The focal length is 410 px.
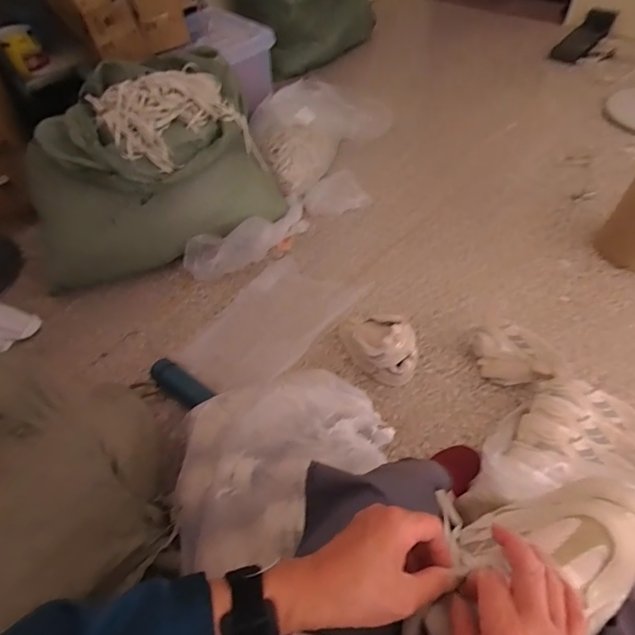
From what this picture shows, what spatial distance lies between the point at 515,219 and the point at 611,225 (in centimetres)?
25.6

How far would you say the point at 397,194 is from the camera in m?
1.31

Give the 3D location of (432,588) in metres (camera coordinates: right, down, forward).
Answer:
(0.087, 0.204, 0.305)

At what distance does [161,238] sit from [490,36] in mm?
1944

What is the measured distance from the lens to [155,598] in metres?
0.27

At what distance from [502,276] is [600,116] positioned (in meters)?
0.94

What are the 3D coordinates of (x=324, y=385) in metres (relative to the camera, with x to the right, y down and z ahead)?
(0.012, 0.122, 0.727)

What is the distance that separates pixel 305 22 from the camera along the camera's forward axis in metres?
1.66

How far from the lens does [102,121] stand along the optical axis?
916 mm

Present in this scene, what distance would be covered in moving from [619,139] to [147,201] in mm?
1602

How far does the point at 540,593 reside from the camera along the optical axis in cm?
29.0

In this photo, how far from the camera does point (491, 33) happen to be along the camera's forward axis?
2.01m

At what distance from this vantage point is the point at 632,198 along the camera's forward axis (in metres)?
0.99

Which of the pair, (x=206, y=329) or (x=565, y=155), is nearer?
(x=206, y=329)

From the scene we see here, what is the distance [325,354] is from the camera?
1012mm

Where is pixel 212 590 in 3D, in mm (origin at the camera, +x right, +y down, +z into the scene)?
(-71, 185, 276)

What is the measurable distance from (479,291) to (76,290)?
1.10m

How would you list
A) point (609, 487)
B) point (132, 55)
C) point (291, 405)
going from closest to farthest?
point (609, 487) → point (291, 405) → point (132, 55)

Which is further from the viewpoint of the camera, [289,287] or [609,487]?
[289,287]

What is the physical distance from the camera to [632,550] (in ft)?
1.10

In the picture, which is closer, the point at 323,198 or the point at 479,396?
the point at 479,396

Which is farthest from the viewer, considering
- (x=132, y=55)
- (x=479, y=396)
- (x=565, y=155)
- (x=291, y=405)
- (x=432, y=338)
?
(x=565, y=155)

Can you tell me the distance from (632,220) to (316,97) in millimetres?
958
